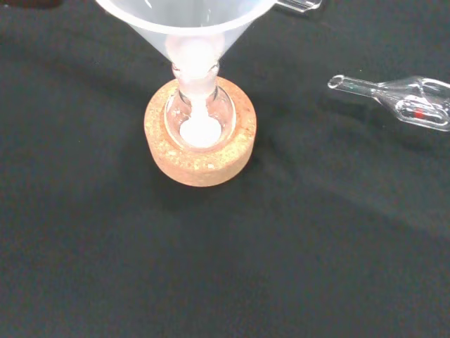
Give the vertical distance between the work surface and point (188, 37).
14.8 centimetres
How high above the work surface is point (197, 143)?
3.2 centimetres
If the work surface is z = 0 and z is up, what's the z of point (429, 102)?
1.6 centimetres
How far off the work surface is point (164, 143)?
3.1 centimetres
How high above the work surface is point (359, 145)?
0.0 centimetres
